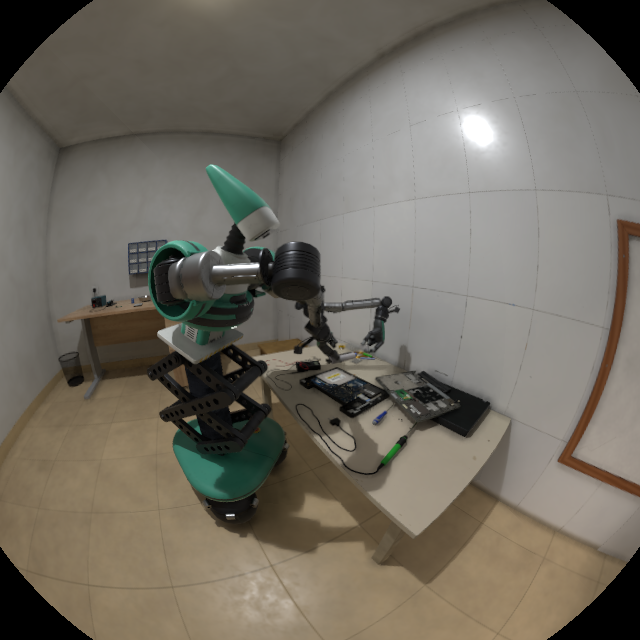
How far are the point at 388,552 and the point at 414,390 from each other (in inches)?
25.97

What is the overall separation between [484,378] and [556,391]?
0.336 m

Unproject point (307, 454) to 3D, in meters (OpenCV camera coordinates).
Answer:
(-0.069, 0.742, 1.160)

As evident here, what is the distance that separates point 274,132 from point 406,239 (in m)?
2.153

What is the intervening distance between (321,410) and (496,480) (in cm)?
93.3

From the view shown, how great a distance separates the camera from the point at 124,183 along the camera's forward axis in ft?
4.985

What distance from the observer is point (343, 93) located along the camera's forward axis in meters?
1.248

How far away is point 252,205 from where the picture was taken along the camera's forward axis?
20.71 inches

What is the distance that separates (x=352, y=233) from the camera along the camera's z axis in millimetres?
1464

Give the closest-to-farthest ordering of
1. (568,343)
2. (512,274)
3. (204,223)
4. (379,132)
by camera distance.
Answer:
1. (568,343)
2. (512,274)
3. (379,132)
4. (204,223)

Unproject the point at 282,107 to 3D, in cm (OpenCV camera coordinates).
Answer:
(-35.0, -198.5, 155.8)

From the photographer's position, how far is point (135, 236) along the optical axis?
5.735ft

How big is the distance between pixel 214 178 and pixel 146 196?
6.808 feet

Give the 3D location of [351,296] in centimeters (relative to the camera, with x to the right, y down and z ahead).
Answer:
(20.9, -15.6, 155.6)

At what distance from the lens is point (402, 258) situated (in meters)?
1.151

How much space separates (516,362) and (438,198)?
78.9 cm

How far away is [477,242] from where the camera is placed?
0.786 m

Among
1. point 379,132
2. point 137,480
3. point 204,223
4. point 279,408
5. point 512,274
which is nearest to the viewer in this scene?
point 512,274

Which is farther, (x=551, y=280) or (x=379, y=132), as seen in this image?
(x=379, y=132)

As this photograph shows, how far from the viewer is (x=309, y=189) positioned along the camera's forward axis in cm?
185.2

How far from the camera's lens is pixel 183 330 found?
2.279 ft

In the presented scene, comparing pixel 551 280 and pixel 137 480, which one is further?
pixel 137 480

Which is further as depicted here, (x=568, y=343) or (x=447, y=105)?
(x=447, y=105)
